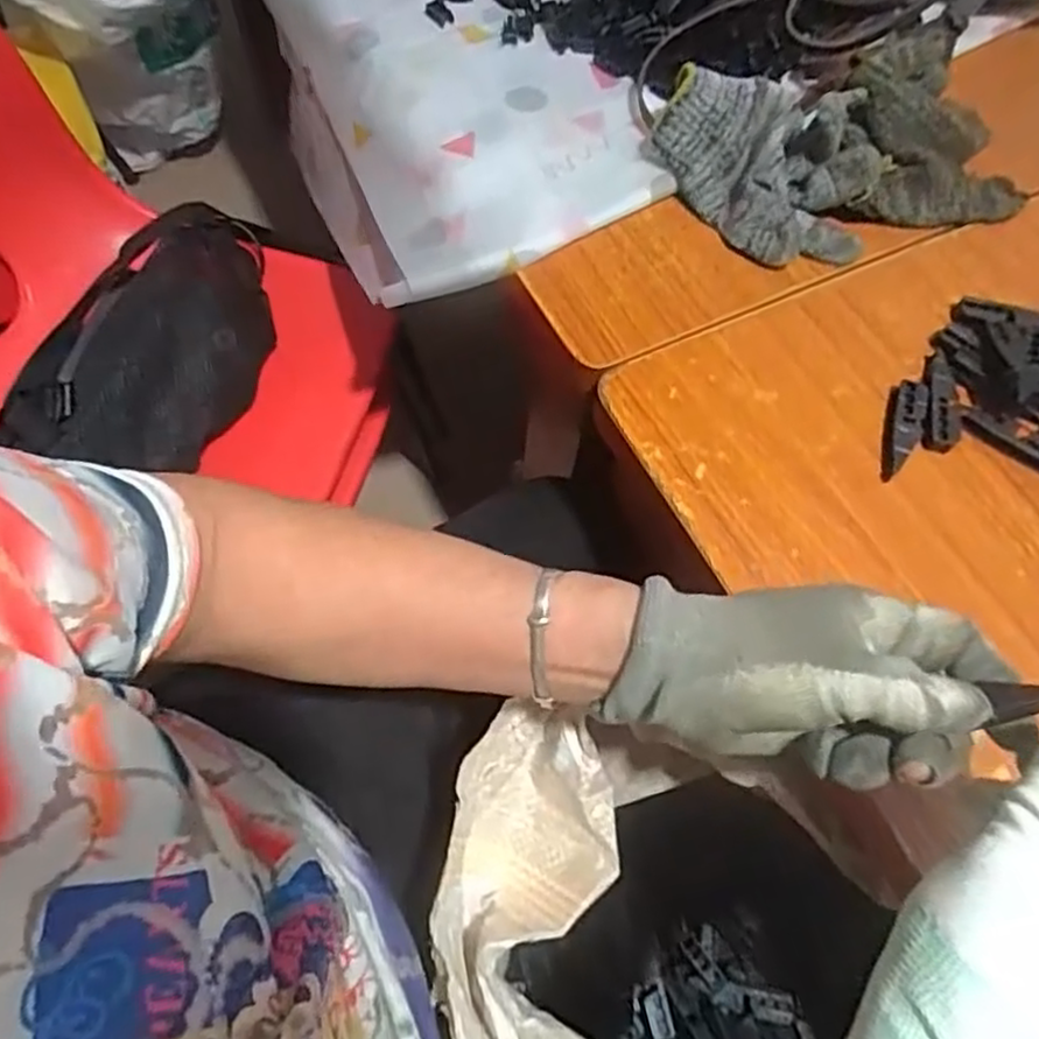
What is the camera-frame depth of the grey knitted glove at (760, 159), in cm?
52.7
